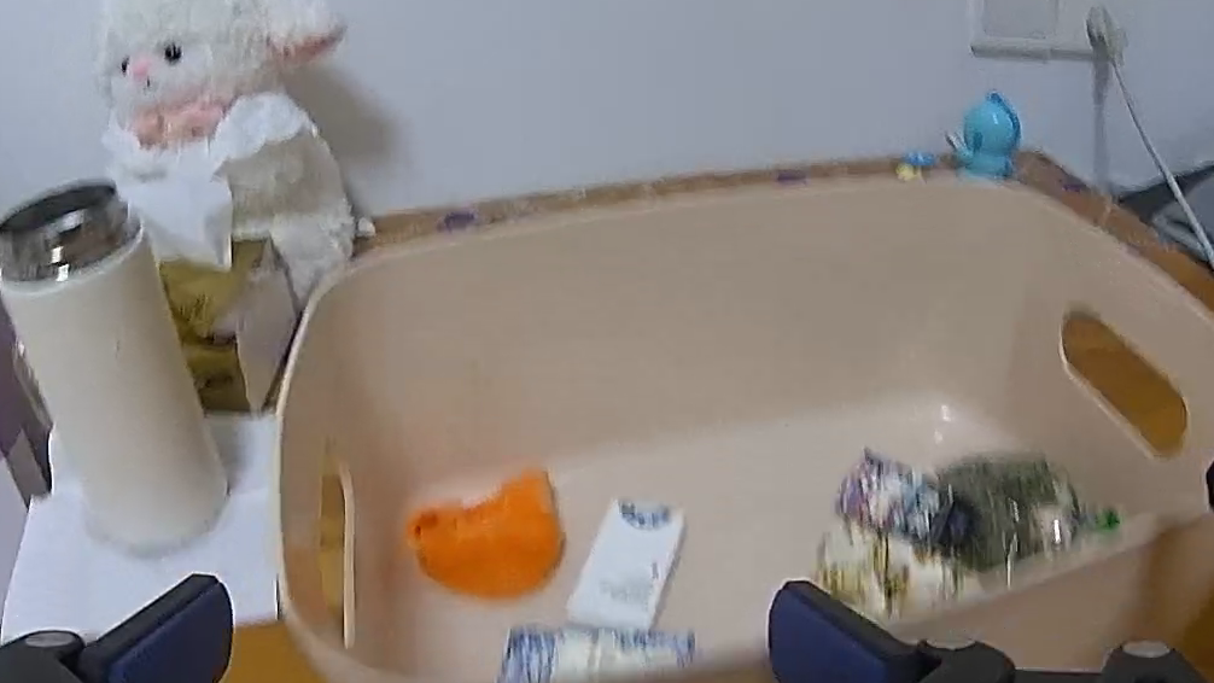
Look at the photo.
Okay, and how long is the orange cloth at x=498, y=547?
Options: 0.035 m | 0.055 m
0.055 m
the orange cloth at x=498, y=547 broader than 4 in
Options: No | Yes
No
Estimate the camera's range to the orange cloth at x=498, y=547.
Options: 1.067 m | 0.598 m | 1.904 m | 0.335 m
0.335 m
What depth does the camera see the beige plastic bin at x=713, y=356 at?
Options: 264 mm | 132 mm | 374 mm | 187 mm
374 mm
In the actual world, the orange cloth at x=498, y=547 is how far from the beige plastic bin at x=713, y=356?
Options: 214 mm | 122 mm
122 mm
